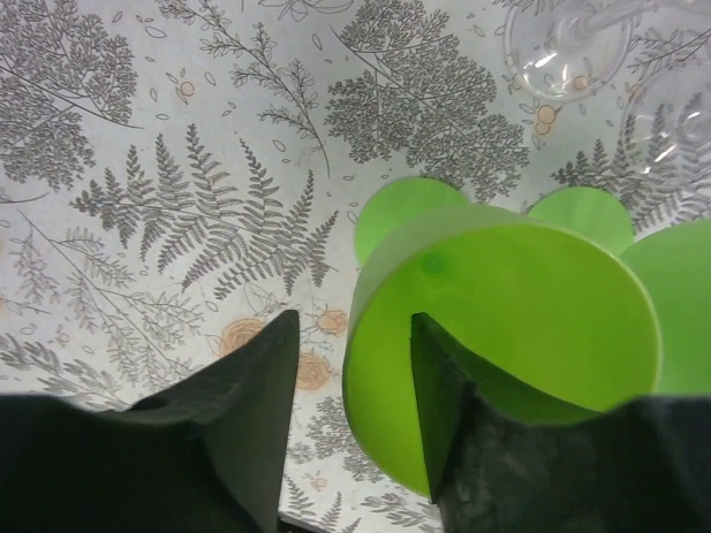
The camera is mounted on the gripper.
What's the spatial distance between pixel (437, 478) and pixel (32, 259)?
1) 20.0 inches 2) 11.2 inches 3) 6.3 inches
2)
please estimate depth for pixel (332, 67)
1) 16.5 inches 2) 9.8 inches
2)
please estimate depth for pixel (251, 359)
1) 4.0 inches 2) 2.3 inches
1)
is pixel (32, 259) behind pixel (437, 478) depth-wise
1) Yes 2) No
1)
How far from the camera would you say pixel (403, 32) is?
1) 6.4 inches 2) 9.6 inches
2)
